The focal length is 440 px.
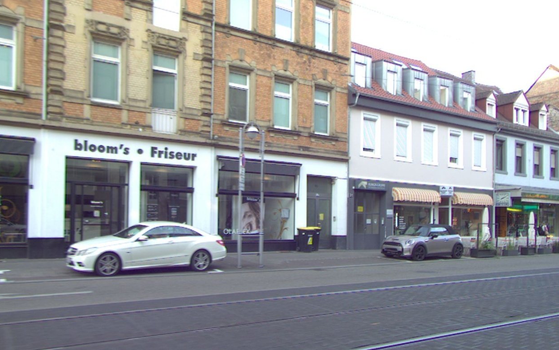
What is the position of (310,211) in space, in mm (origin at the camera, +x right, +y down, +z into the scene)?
(1423, 1674, 21105)

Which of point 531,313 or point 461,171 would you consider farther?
point 461,171

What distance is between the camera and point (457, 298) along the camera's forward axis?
8195 mm

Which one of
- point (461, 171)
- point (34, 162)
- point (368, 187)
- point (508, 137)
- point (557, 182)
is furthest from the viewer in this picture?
point (557, 182)

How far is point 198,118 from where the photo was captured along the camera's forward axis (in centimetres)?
1733

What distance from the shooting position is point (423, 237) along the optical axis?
1867cm

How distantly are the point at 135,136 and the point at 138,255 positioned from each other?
18.4 feet

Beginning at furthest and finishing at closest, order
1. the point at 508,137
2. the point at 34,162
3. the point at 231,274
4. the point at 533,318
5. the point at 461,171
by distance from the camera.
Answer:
the point at 508,137
the point at 461,171
the point at 34,162
the point at 231,274
the point at 533,318

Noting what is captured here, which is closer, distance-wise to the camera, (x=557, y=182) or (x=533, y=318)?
(x=533, y=318)

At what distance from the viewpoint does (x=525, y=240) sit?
25.8 metres

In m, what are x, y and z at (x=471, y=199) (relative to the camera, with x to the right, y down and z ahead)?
(11.17, 1.42, 27.11)

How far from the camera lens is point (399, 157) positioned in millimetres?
24464

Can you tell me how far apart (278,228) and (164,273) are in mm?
10002

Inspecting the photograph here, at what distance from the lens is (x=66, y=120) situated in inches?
558

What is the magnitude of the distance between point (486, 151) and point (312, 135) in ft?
46.4

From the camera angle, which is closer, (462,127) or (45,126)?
(45,126)

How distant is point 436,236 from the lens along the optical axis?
1910 cm

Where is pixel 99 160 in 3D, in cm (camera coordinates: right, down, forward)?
(-665, -53, 1580)

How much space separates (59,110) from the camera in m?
14.3

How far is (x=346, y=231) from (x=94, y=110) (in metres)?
12.8

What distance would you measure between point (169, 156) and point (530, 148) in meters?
27.0

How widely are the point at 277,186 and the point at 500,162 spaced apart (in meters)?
17.0

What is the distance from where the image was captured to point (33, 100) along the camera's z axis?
14.0 meters
